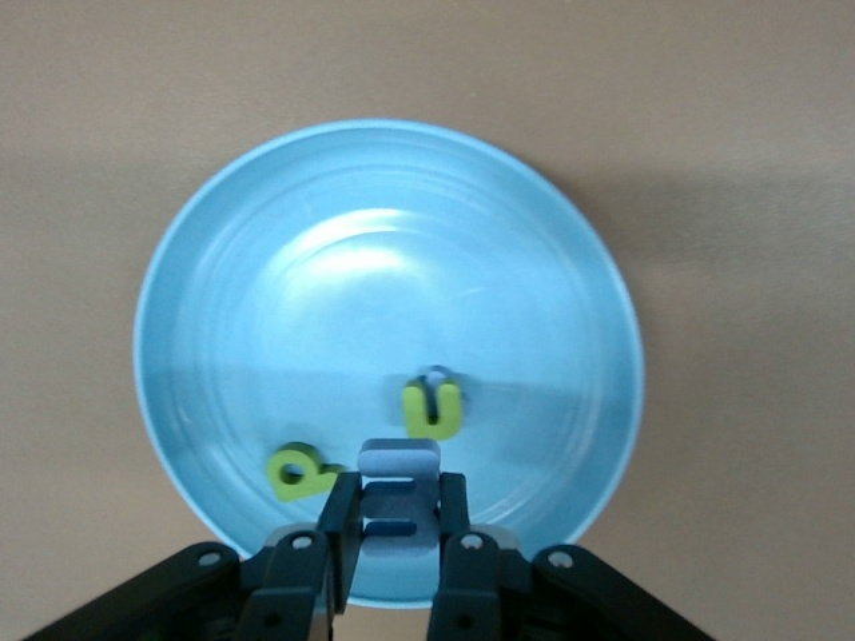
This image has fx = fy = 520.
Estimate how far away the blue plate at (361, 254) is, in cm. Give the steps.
Physical size ≈ 19.3 cm
Edge pixels: (135, 338), (639, 336)
Apparent size = sqrt((639 - 135)^2 + (338 - 336)^2) = 504 px
Distance = focal length * physical size / apparent size = 520 * 19.3 / 504 = 19.9 cm
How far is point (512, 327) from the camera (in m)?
0.213
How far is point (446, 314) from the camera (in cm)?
21.5
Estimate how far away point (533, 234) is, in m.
0.196
